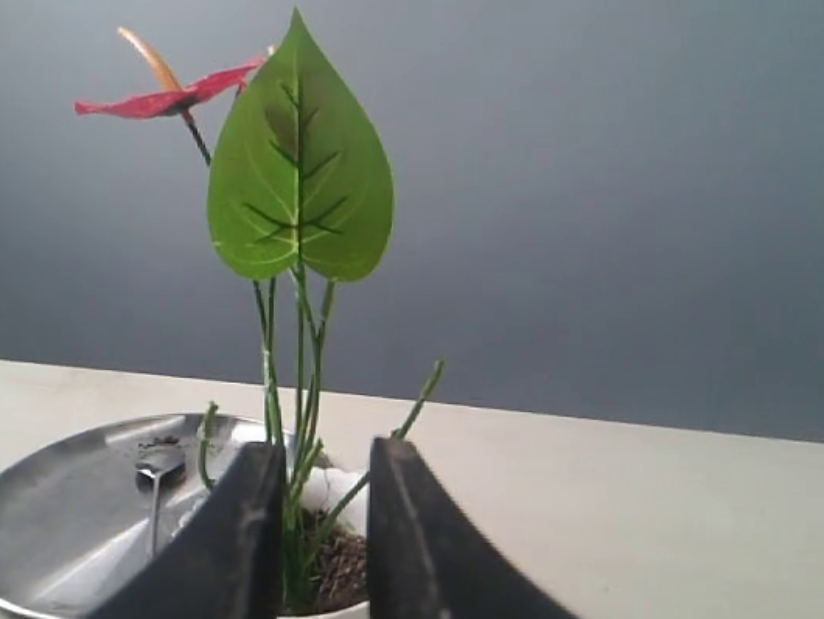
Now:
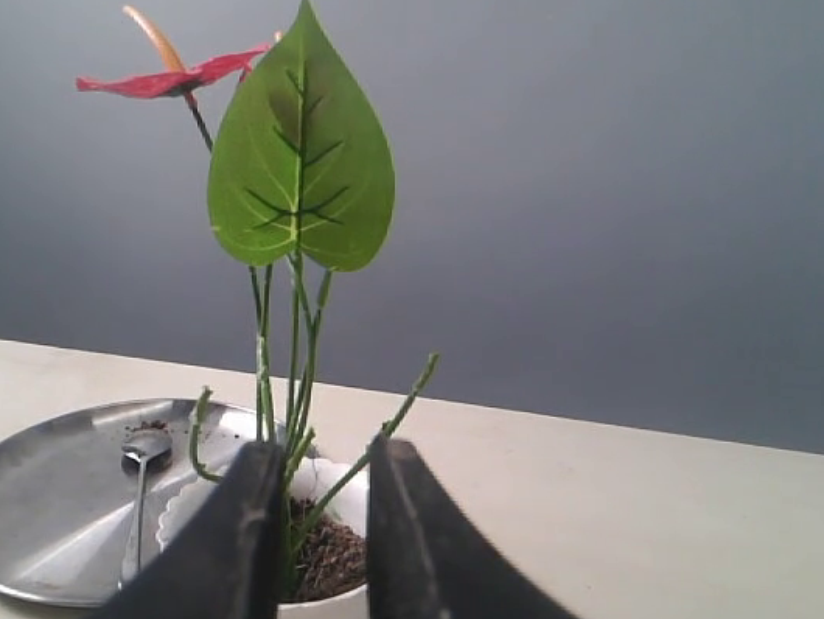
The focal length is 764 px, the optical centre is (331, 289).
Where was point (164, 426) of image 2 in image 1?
[176, 442]
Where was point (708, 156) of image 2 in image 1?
[708, 150]
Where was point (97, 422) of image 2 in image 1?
[110, 440]
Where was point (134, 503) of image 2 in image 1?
[149, 519]
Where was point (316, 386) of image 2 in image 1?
[323, 396]
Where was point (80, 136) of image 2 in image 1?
[83, 155]
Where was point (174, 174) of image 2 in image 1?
[178, 190]
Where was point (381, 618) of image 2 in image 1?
on the gripper
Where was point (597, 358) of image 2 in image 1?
[607, 356]
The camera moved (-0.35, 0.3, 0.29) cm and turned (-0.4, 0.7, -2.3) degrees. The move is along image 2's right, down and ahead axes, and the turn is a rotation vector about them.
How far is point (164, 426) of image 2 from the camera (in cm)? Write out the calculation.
Match in image 1: (176, 442)
Lens distortion: small
Without the rotation = (176, 442) rotated by (0.4, -0.7, 2.3) degrees = (161, 430)
Disparity in y = 430 - 426 = 4 px, too small to triangulate
Depth ~ 62.2 cm
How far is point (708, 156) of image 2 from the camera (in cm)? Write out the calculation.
Match in image 1: (708, 150)
Lens distortion: small
Without the rotation = (708, 150) rotated by (0.4, -0.7, 2.3) degrees = (702, 160)
Disparity in x = 702 - 708 = -6 px, too small to triangulate
Depth ~ 79.0 cm
